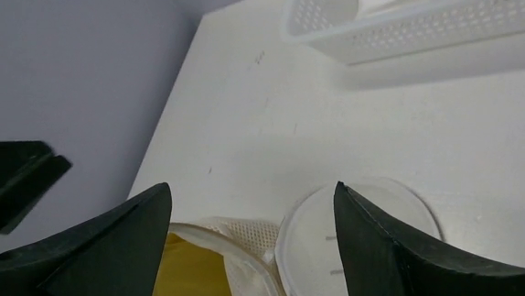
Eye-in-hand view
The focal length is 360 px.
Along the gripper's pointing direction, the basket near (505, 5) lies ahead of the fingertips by 22 centimetres.
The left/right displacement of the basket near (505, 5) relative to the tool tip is 22 centimetres right.
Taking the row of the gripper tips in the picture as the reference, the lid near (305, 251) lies below it.
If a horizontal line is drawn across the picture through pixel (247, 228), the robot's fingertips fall above it.
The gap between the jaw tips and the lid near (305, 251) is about 25 centimetres.
